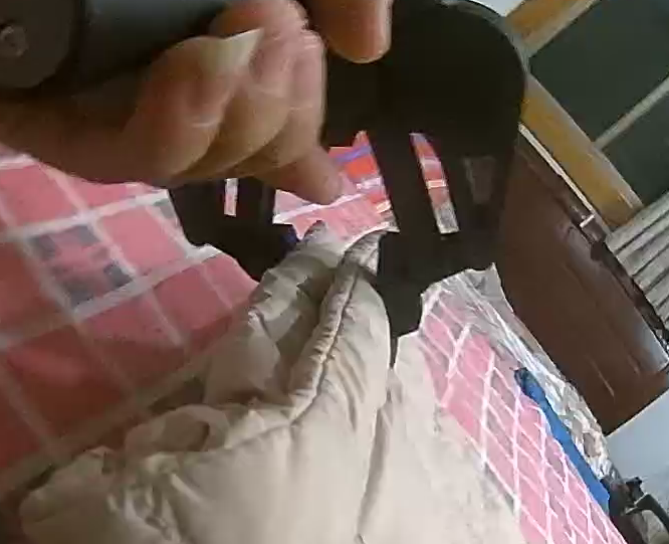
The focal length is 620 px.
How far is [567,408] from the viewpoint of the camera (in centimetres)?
224.6

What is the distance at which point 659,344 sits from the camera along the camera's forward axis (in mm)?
2466

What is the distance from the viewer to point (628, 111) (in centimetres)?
258.7

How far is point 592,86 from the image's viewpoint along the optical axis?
2.646 meters

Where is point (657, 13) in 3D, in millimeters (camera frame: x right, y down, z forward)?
(1530, -1306, 2487)

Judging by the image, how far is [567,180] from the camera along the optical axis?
261.0cm

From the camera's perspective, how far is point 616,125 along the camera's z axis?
261.1 cm

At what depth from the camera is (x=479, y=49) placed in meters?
0.134

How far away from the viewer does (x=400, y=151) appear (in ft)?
0.502

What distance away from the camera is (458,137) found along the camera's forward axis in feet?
0.481
